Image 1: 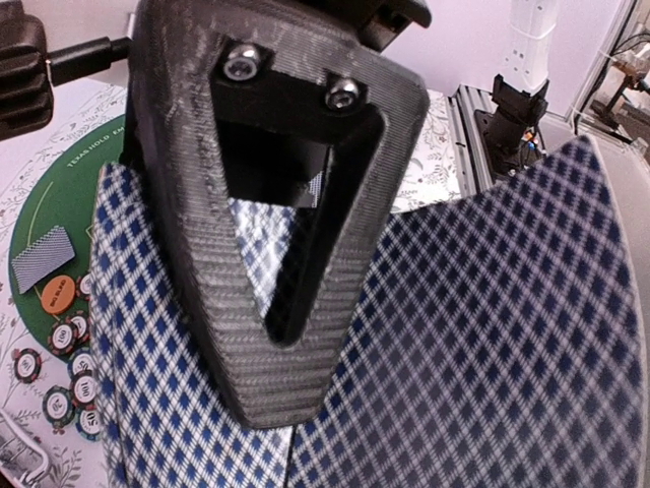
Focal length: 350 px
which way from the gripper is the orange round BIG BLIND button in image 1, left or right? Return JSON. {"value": "left"}
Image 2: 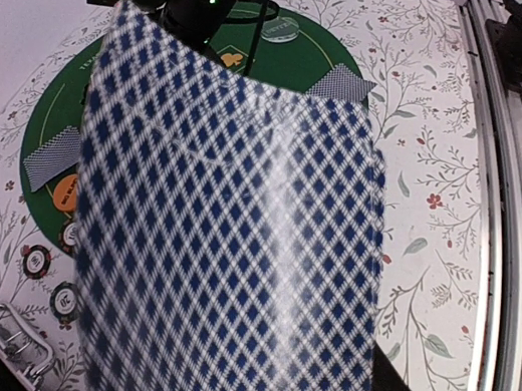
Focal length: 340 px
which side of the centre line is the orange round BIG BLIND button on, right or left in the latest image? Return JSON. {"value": "left"}
